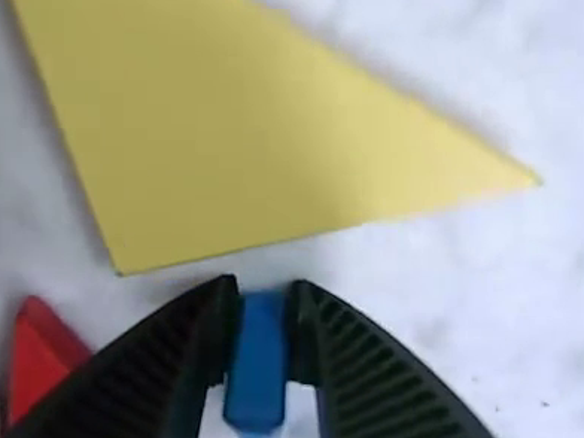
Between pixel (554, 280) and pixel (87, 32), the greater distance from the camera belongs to pixel (554, 280).
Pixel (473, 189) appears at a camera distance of 10.5 cm.
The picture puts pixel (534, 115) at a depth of 10.9 cm.
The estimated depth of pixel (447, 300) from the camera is 12.3 cm.
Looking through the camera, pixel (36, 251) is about 12.0 cm away.
